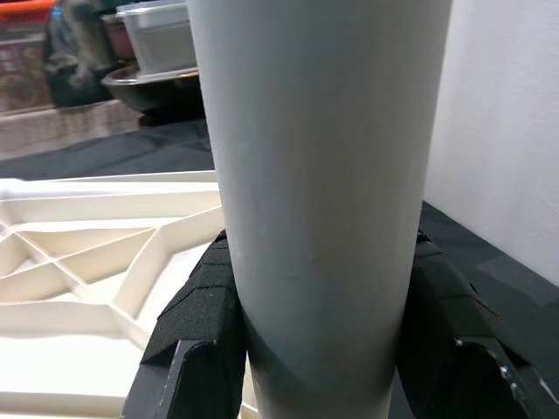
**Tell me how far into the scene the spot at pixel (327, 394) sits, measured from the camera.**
2.7 in

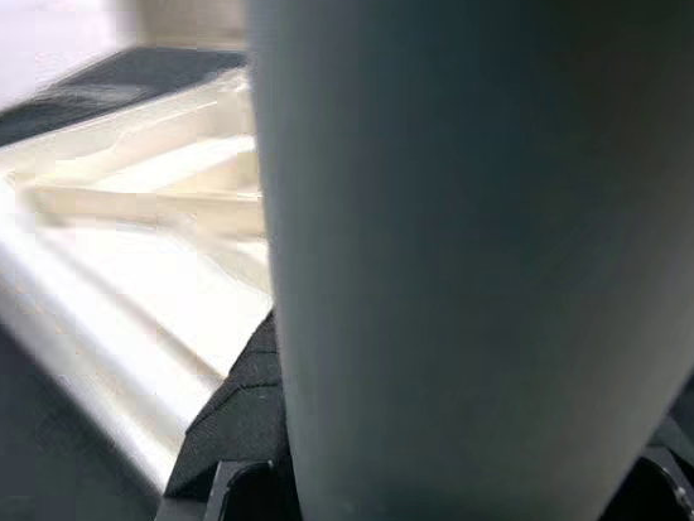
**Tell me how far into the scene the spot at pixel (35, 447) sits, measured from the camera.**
9.4 in

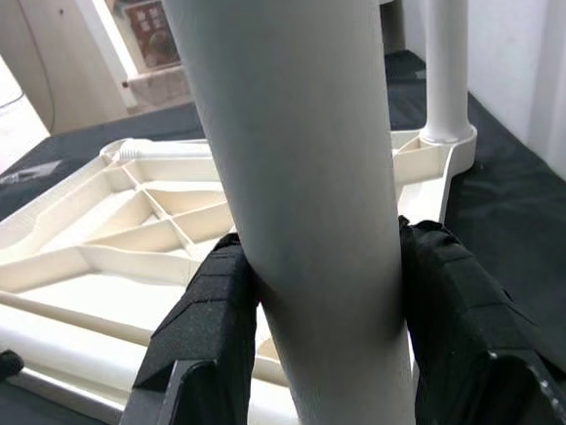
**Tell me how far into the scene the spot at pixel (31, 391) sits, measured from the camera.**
11.3 in

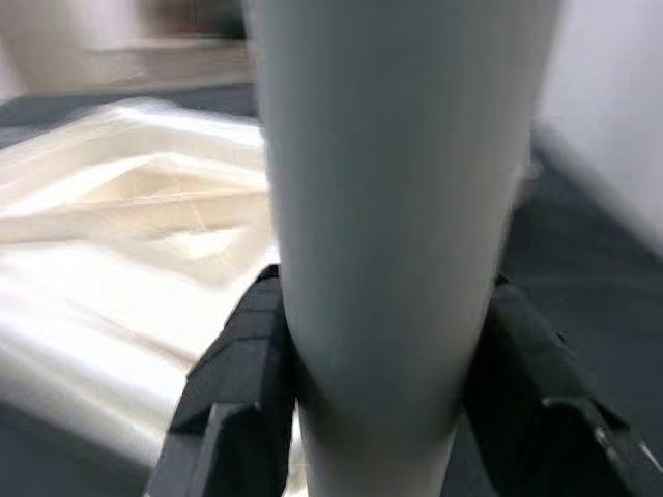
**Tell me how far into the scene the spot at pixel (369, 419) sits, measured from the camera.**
2.6 in

